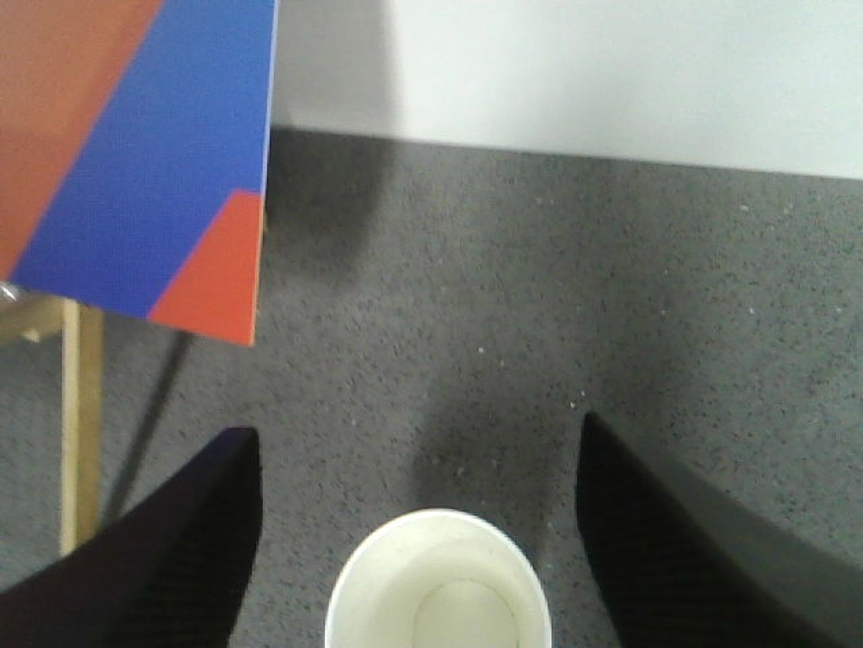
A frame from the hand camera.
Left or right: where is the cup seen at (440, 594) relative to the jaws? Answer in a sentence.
Pretty sure it's right.
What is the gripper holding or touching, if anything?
Nothing that can be seen
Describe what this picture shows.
Two dark, blurry gripper fingers reach in on either side of a round white object on a dark speckled surface, with a blue and orange-red panel and a light wooden frame at the left and a pale wall at the top.
